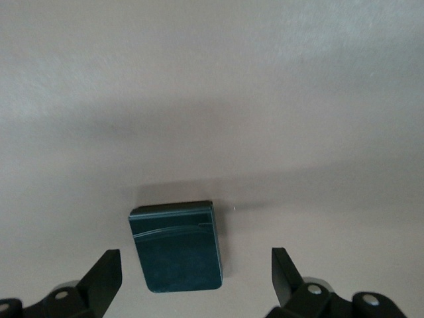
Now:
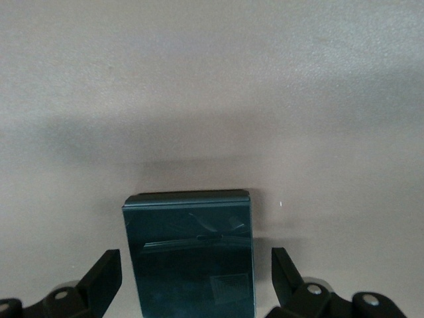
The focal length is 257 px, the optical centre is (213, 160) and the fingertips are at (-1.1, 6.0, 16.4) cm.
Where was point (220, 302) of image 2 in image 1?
[199, 276]
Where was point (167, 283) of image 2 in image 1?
[163, 265]
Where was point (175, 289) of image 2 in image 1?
[168, 269]
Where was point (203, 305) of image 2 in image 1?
[188, 278]
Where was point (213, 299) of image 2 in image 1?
[194, 276]
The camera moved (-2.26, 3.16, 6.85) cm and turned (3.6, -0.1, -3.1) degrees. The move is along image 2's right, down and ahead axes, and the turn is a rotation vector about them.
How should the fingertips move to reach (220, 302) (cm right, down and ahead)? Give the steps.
Match in image 1: (199, 276)
Lens distortion: small
Without the rotation = (199, 276) rotated by (-3.6, 0.1, 3.1) degrees = (192, 295)
Disparity in x = 192 - 220 = -28 px
Pixels from centre = 192 - 213 = -21 px
Depth = (focal length * move right - pixels from centre * move ahead) / disparity = (257 * (-2.26) - (-21) * 6.85) / (-28) = (-580.82 - (-143.85)) / (-28) = -436.97 / (-28) = 15.6 cm
Right of the camera = (x - centre x) * depth / focal length = (220 - 213) * 15.6 / 257 = 0.4 cm
Down from the camera = (y - centre y) * depth / focal length = (302 - 160) * 15.6 / 257 = 8.6 cm
Offset = (right, down, depth) - fingertips = (0.4, 8.6, 15.6) - (-1.1, 6.0, 16.4) = (1.5, 2.6, -0.8) cm
Would closing now pinch that exact spot? no
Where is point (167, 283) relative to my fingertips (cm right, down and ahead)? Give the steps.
Match in image 1: (163, 265)
Lens distortion: small, but there's too little parallax to triangulate reliably
Estimated depth: about 14.8 cm
Right of the camera = (x - centre x) * depth / focal length = (167 - 213) * 14.8 / 257 = -2.6 cm
Down from the camera = (y - centre y) * depth / focal length = (283 - 160) * 14.8 / 257 = 7.1 cm
Offset = (right, down, depth) - fingertips = (-2.6, 7.1, 14.8) - (-1.1, 6.0, 16.4) = (-1.5, 1.1, -1.6) cm
Would closing now pinch that exact spot? maybe
